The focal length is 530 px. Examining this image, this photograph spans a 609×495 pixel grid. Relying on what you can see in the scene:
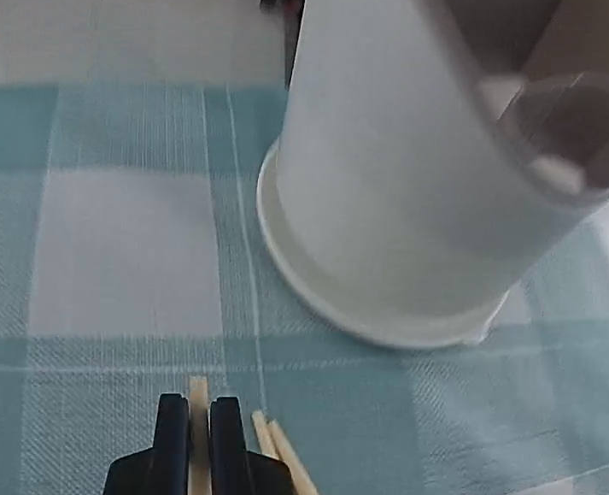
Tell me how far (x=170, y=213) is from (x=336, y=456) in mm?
123

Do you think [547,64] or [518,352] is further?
[518,352]

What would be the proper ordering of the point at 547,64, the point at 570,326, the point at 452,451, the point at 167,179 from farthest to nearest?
the point at 570,326 → the point at 167,179 → the point at 452,451 → the point at 547,64

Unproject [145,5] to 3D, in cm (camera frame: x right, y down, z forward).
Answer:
(-30.1, -50.0, 96.1)

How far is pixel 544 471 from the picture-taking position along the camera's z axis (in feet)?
0.681

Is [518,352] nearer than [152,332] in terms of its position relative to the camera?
No

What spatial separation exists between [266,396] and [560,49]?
6.74 inches

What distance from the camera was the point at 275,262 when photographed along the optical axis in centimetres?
21.2

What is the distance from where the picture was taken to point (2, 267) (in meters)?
0.187

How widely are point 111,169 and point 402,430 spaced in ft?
0.557

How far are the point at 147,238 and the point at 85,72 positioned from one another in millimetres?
747

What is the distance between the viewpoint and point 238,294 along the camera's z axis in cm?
21.2

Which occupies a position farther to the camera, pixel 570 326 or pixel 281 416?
pixel 570 326

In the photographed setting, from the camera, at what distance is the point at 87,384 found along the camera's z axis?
6.90 inches

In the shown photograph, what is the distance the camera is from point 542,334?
0.809 ft

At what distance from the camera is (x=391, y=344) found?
0.210 meters

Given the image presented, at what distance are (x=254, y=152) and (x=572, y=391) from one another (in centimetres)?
19.9

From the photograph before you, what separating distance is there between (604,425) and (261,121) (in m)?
0.238

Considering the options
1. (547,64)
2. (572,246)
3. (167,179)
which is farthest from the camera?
(572,246)

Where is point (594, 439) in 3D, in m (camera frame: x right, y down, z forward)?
(0.151, 0.089, 0.223)

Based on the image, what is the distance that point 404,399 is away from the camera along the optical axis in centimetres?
20.8

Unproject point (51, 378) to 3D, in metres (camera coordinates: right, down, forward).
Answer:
(-0.091, 0.048, 0.172)

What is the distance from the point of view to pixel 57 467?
156 mm
